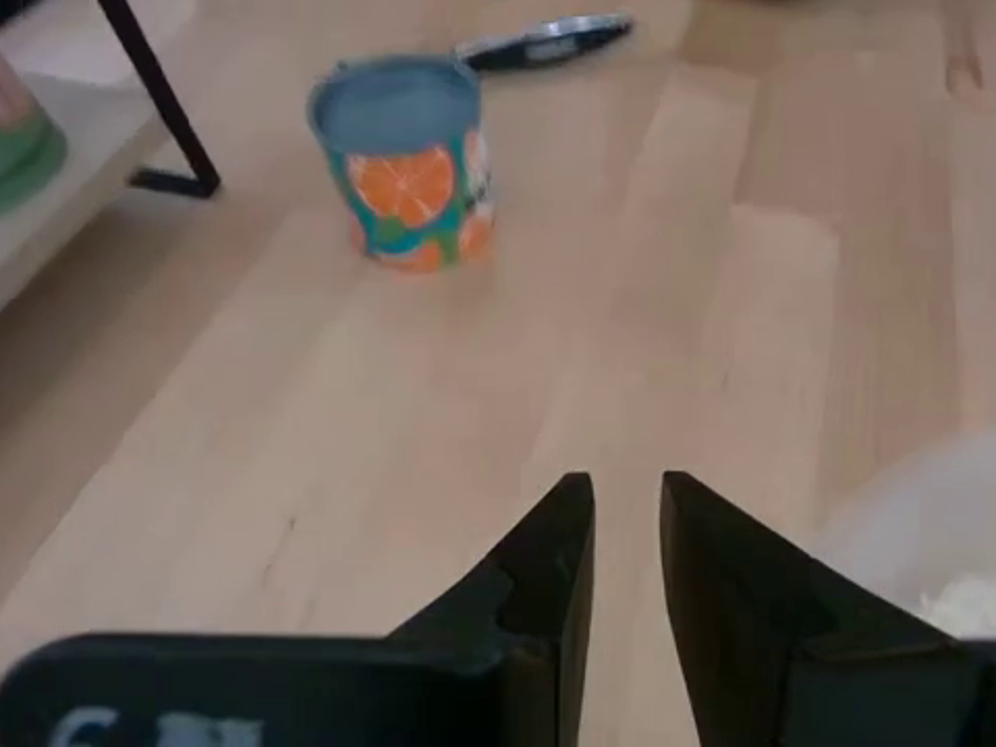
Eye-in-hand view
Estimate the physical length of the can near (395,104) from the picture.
0.085 m.

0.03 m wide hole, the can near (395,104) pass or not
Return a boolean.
False

